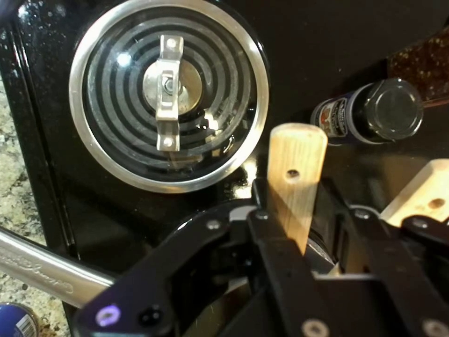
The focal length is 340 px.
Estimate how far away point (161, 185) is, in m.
0.320
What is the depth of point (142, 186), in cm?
31.9
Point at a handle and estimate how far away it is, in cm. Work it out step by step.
Location: (48, 272)
Edges: (6, 273), (22, 237)
Size in the image = sqrt((22 - 6)**2 + (273 - 237)**2) = 39 px
Physical size ~ 2.3 cm
Depth = focal length * physical size / size in the image = 340 * 2.3 / 39 = 20.1 cm
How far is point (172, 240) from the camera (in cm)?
11.2
